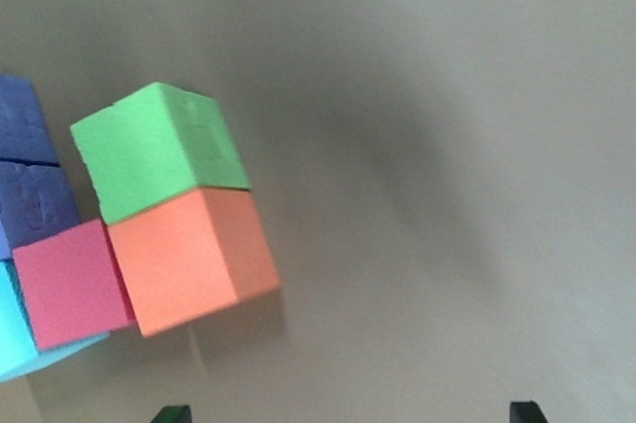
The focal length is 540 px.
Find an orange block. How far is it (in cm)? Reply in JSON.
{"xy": [195, 258], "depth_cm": 27.8}
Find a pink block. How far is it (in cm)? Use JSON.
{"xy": [71, 279], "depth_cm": 29.2}
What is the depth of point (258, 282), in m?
0.308
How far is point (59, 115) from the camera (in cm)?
36.3
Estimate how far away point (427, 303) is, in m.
0.314
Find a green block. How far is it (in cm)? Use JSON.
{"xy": [157, 144], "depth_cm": 28.3}
